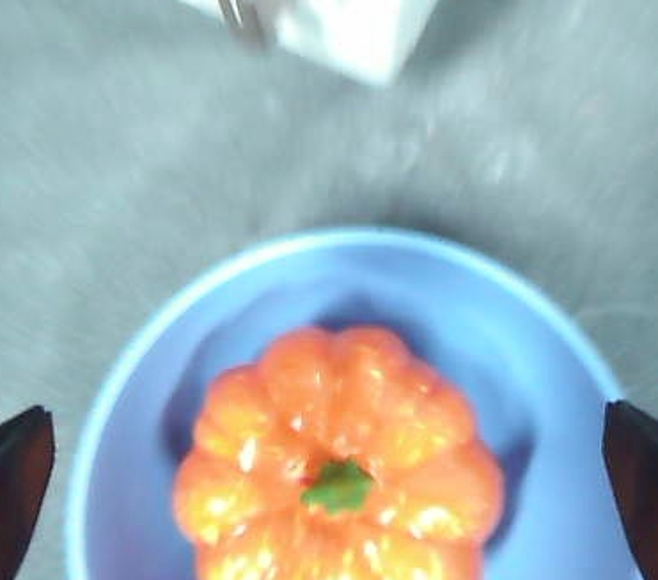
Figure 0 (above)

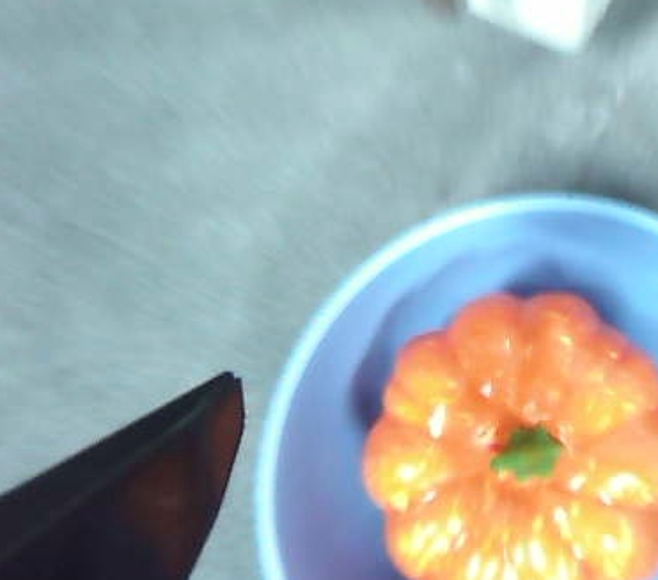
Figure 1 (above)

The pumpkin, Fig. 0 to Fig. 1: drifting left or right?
right
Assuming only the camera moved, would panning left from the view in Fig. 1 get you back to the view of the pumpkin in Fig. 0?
no
